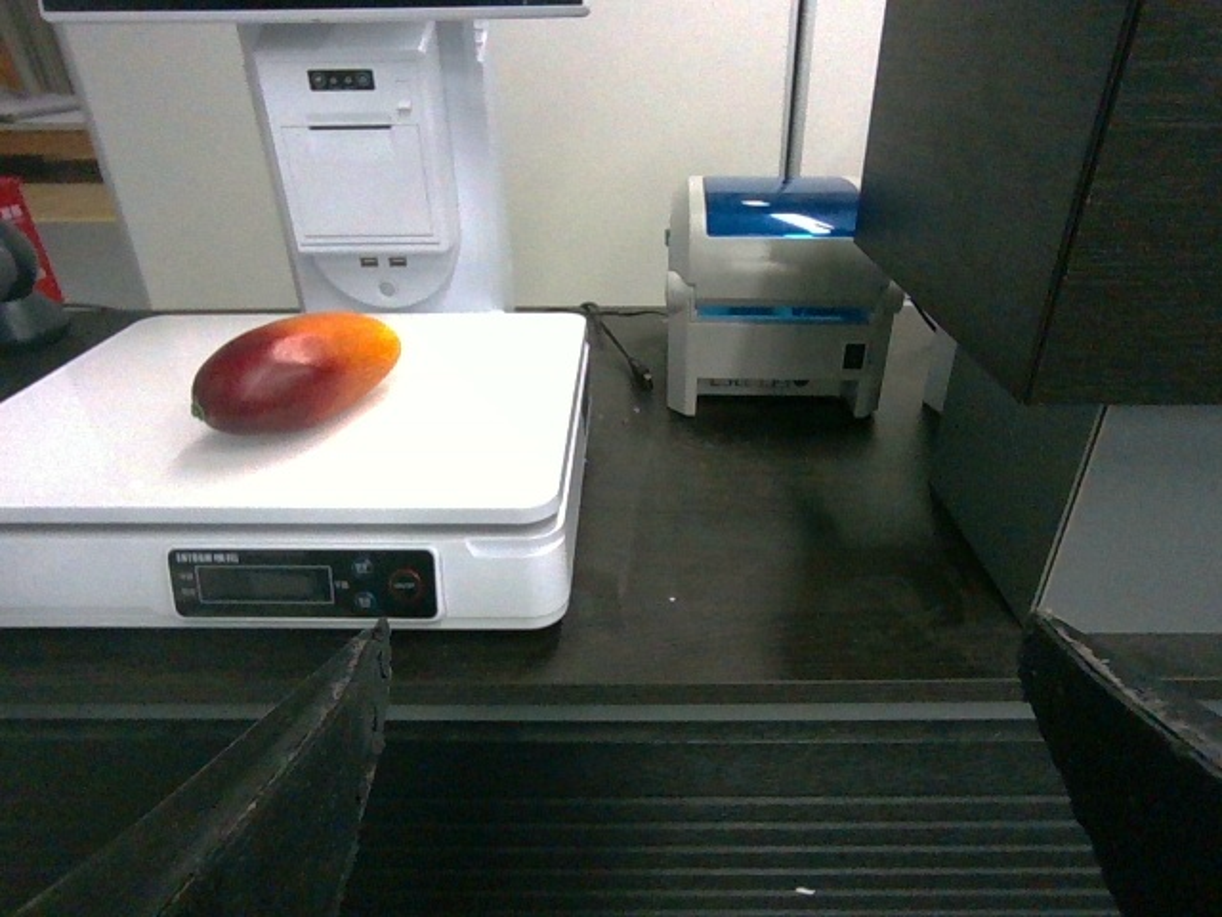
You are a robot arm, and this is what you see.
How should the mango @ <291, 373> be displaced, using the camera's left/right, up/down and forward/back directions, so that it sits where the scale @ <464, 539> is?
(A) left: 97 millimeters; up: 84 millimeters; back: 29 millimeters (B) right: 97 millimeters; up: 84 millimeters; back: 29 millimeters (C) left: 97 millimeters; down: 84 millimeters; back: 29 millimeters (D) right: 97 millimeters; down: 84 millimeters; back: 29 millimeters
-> D
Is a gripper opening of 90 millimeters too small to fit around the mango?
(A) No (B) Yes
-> A
